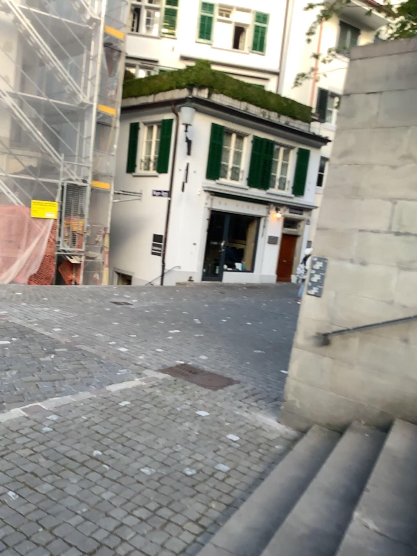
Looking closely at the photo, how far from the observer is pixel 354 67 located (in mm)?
4000

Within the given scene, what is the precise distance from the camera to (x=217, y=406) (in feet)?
15.4

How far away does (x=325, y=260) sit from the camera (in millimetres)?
4160

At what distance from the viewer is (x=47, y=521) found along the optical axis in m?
2.56

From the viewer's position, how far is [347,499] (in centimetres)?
264

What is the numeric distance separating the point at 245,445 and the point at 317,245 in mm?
1857

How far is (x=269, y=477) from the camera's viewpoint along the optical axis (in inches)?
126

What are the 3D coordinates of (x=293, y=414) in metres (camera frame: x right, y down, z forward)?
(0.80, 1.33, 4.29)

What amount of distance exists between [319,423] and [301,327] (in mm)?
866

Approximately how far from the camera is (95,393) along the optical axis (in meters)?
4.73

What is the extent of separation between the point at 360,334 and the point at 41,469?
2.69 metres

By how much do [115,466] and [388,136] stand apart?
3344 millimetres

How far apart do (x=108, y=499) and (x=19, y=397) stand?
202 centimetres

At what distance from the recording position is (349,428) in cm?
389

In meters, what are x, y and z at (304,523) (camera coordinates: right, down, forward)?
(0.51, 1.34, 2.44)

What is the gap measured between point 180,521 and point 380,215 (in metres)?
2.77

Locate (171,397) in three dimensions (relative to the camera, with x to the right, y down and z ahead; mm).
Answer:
(-378, 1314, 4812)

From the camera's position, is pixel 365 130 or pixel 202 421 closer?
pixel 365 130

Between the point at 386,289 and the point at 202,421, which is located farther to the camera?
the point at 202,421

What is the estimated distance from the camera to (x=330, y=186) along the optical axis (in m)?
4.17
